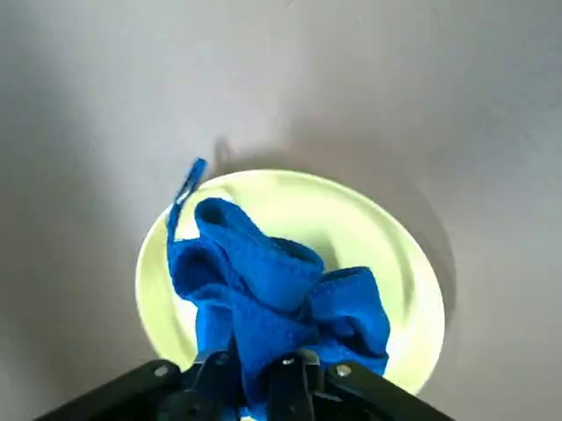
**Out of point [175, 125] and the blue cloth at [273, 299], which one is the farther away?**
point [175, 125]

**how far apart point [66, 54] and the yellow plate at [360, 228]
In cm, please. Just the number.**
19.4

**Estimate the real-world distance between point [25, 371] and point [93, 217]. In cm, please. Just the number.**
19.2

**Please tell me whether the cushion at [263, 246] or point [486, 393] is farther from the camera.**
Not in this picture.

**Camera distance of point [525, 266]? In cm, please. Just the number.**
18.6

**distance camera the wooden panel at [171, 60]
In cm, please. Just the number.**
No wooden panel visible.

